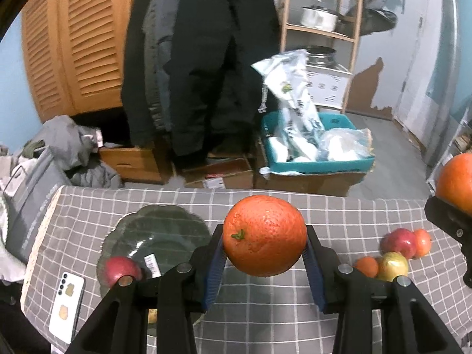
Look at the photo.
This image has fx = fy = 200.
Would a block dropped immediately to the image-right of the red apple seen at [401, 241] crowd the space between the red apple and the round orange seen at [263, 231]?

No.

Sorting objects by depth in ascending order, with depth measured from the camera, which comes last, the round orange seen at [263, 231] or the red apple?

The red apple.

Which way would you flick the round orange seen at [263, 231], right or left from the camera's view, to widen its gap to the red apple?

Left.

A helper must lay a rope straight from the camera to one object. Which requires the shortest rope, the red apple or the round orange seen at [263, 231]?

The round orange.

